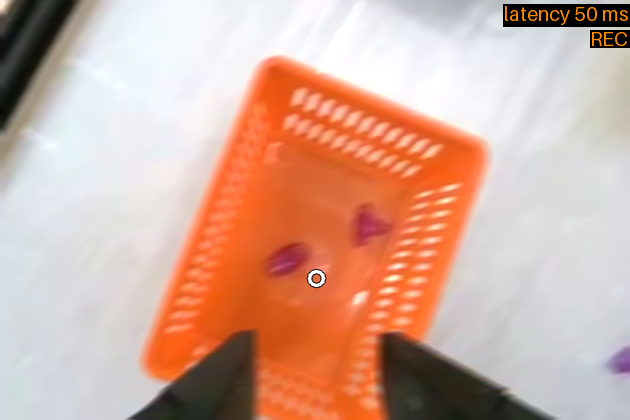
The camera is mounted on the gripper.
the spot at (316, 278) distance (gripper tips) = 16 centimetres
